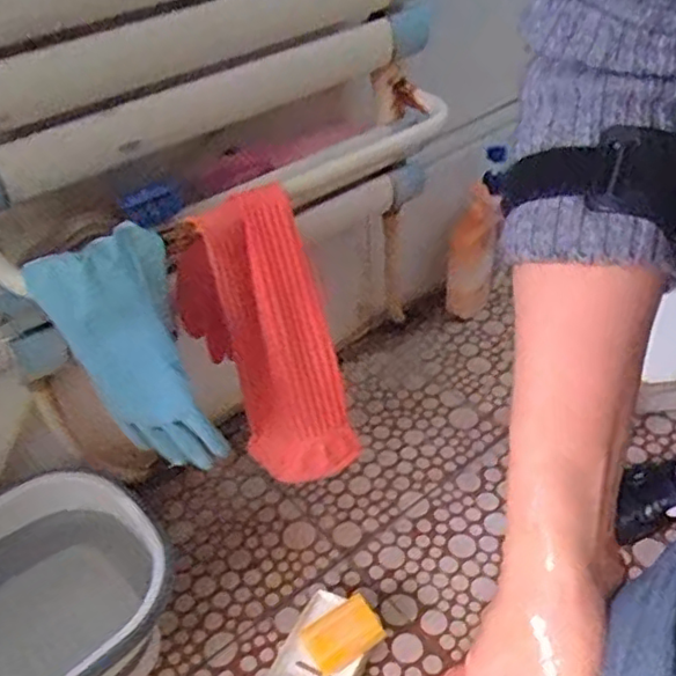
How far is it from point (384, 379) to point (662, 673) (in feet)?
2.768

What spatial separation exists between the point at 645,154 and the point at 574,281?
0.057m

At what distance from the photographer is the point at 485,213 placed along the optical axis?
1109 mm

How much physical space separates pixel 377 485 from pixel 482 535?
15.2cm

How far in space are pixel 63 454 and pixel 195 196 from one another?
369 mm

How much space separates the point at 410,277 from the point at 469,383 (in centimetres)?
20.2

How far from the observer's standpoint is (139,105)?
62.5 cm

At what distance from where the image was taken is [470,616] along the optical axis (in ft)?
2.549

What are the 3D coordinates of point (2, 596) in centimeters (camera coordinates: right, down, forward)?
(-37.6, 29.0, 75.9)

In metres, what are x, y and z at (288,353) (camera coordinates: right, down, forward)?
(-0.052, 0.017, 0.735)

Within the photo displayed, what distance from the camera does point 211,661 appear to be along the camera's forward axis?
2.474 ft

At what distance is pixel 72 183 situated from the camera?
24.48 inches

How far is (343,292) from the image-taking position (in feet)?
3.457

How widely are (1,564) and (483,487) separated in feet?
1.943

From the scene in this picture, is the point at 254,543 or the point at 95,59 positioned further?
the point at 254,543

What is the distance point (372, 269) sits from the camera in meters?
1.062

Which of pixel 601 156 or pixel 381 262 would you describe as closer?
pixel 601 156

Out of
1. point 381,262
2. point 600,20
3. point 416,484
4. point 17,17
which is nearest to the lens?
point 600,20

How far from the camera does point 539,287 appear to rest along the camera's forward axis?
30.7cm

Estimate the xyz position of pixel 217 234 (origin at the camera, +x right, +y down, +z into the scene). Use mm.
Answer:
(-106, -90, 622)

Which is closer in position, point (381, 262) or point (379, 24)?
point (379, 24)

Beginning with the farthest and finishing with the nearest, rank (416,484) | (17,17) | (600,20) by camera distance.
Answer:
(416,484)
(17,17)
(600,20)

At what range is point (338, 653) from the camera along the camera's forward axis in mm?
719
